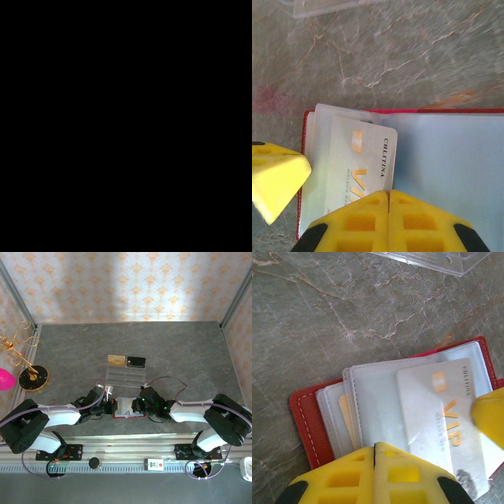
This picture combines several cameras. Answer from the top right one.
the whitish credit card @ 359,162 observed depth ... 10.7 cm
closer to viewer the surface at 266,76 vs the surface at 382,166 ... The surface at 382,166
distance camera to the surface at 460,216 ... 8.2 cm
the surface at 411,50 or the surface at 484,13 in front ... The surface at 484,13
